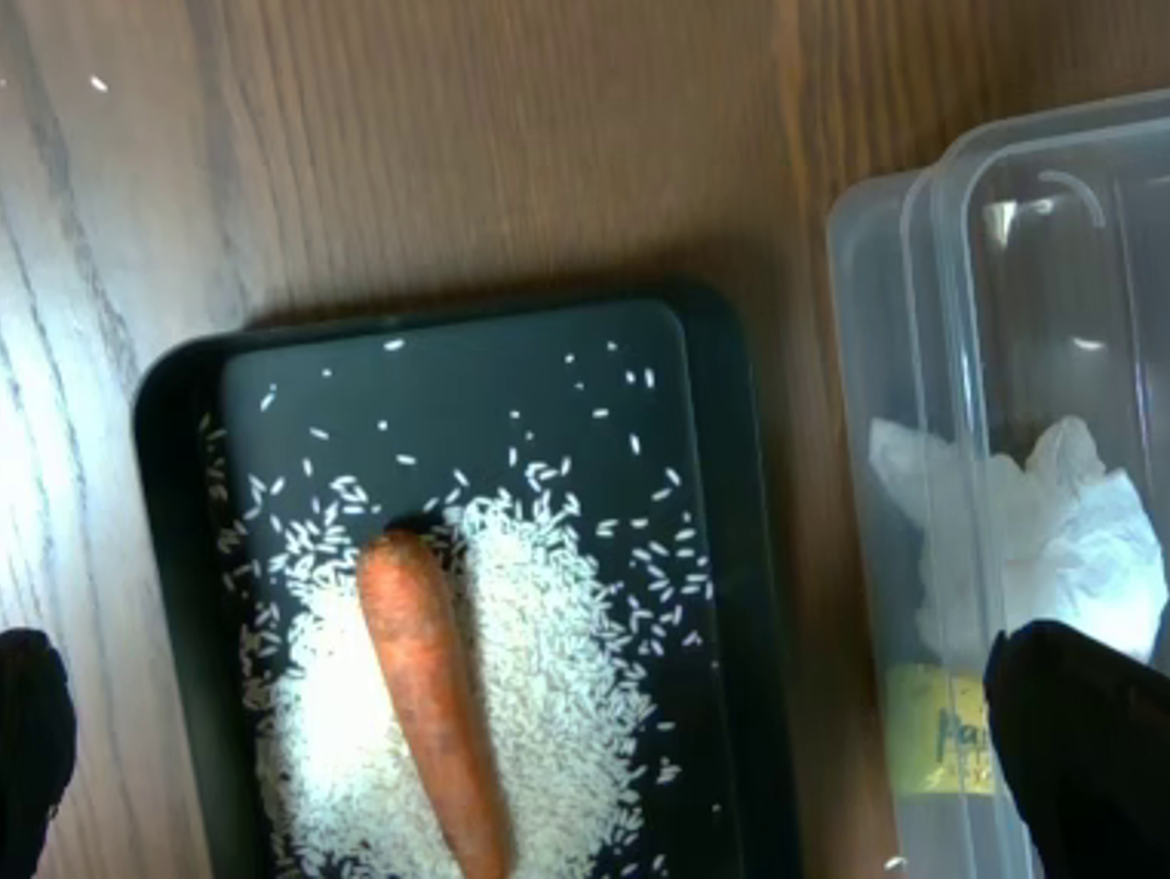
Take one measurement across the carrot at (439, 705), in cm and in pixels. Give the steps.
True size ≈ 2.5 cm
Edge pixels: (398, 718), (472, 696)
Size in pixels = √((472 - 398)² + (718 - 696)²) = 77 px
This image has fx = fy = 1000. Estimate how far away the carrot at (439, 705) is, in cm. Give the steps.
Distance from the camera = focal length · true size / size in pixels = 1000 · 2.5 / 77 = 32.5 cm
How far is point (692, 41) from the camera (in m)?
0.340
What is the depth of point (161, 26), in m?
0.319
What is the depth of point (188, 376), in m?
0.320
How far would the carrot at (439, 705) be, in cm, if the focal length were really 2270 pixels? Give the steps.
Distance from the camera = focal length · true size / size in pixels = 2270 · 2.5 / 77 = 73.7 cm
